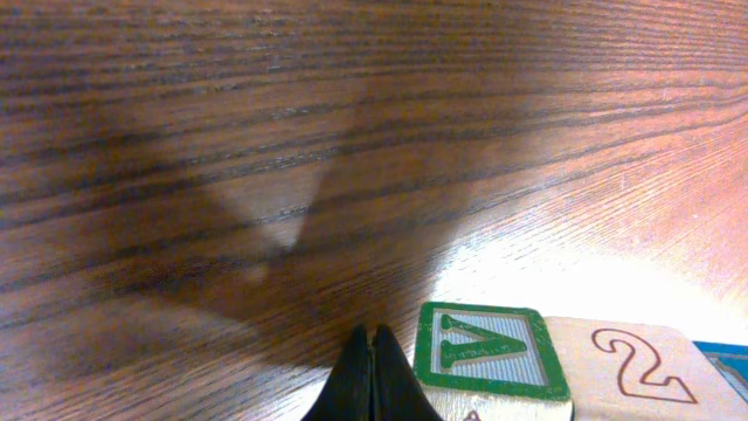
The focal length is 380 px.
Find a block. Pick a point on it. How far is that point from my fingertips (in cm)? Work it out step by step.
Where the fingertips would meet: at (371, 346), depth ≈ 9.5 cm
Block: at (486, 367), depth ≈ 7.9 cm
Forward = object depth − fingertip depth = 7.9 − 9.5 = -1.6 cm
Right of the fingertips ≈ 2.4 cm
Down from the fingertips ≈ -0.1 cm
Total distance = √(forward² + right² + down²) = √((-1.6)² + 2.4² + (-0.1)²) = 2.9 cm
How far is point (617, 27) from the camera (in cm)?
12.6
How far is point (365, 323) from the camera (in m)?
0.096
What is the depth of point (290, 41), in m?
0.066
